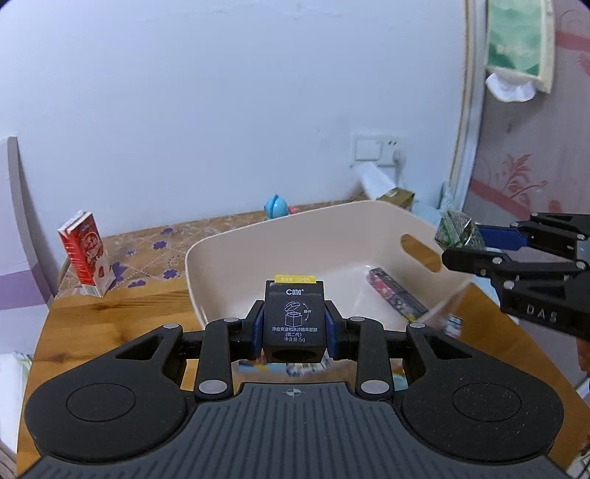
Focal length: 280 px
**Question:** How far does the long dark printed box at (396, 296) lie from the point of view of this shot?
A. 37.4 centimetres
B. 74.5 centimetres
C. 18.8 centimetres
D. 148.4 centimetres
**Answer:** A.

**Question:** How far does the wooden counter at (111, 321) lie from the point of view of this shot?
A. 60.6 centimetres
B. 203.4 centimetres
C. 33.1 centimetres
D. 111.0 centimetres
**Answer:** C.

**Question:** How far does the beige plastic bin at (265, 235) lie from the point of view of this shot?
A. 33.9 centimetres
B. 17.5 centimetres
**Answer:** A.

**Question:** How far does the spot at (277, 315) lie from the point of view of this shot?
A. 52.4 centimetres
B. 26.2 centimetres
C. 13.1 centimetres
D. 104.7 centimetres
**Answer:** C.

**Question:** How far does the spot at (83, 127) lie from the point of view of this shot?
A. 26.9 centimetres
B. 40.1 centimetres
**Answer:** B.

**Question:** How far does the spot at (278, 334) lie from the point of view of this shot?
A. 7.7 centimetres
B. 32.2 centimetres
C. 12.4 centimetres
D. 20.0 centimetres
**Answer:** C.

